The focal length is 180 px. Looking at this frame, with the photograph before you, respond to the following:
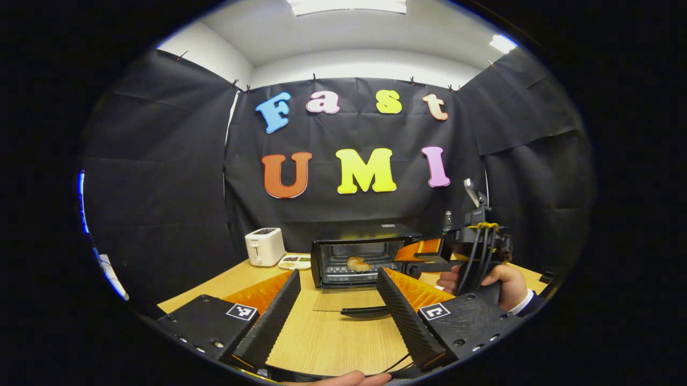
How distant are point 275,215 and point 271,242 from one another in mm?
316

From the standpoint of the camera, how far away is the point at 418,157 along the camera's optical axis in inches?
36.20

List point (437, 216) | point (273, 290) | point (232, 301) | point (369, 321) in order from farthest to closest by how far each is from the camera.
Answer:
1. point (437, 216)
2. point (369, 321)
3. point (273, 290)
4. point (232, 301)

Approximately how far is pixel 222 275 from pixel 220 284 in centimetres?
8.2

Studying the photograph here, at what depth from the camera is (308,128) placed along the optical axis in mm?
955

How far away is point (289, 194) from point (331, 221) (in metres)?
0.287

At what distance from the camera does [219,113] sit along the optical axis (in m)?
0.773

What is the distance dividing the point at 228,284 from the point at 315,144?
2.955 feet

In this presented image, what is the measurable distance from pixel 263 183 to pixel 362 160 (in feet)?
1.939

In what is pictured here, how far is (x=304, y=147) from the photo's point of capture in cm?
94.9

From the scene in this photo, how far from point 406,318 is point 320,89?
1316 millimetres

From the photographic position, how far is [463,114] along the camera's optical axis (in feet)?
2.984

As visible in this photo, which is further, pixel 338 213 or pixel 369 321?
pixel 338 213

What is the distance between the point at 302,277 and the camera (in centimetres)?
51.8

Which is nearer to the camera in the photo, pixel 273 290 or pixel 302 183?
pixel 273 290

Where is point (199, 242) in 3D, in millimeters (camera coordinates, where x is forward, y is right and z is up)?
(646, -747, -274)

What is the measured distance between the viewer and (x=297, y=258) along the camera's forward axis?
0.704m

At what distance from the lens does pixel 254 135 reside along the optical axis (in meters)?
0.938

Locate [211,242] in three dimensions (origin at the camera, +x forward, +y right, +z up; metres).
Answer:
(0.721, -0.719, -0.288)

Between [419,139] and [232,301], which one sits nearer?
[232,301]

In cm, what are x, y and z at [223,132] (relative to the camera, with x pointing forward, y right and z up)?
(83.2, -75.1, 47.1)

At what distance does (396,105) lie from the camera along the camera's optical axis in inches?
37.98

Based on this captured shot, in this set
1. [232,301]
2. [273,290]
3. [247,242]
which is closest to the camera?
[232,301]
